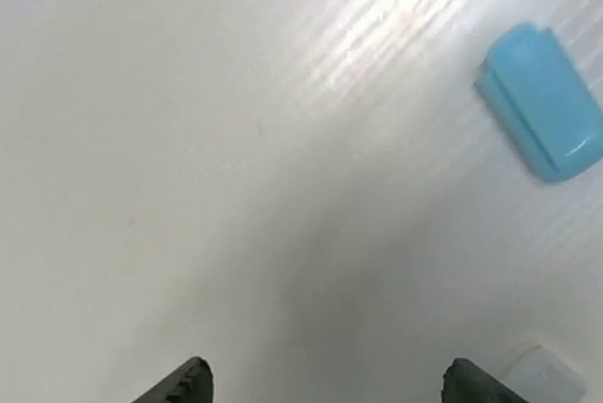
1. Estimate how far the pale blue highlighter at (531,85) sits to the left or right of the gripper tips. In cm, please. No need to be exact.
The sideways correction needed to align the end effector with the pale blue highlighter at (531,85) is 5 cm right.
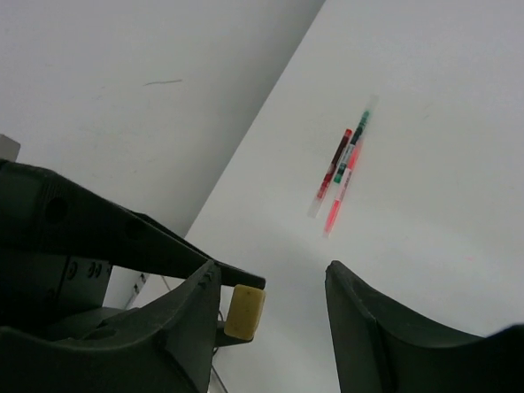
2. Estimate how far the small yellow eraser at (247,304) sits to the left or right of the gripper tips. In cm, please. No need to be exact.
The sideways correction needed to align the end effector with the small yellow eraser at (247,304) is 1 cm left.
